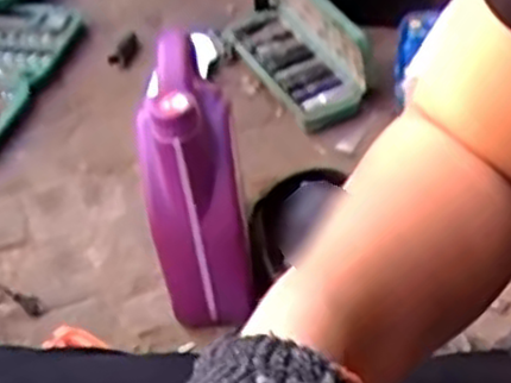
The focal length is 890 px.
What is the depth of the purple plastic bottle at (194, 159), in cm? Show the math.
Edge pixels: (171, 28), (213, 327)
Real span ≈ 31.5 cm
Span in pixels = √((213 − 171)² + (327 − 28)²) = 302 px
Distance from the camera = focal length × real span / span in pixels = 890 × 31.5 / 302 = 92.8 cm
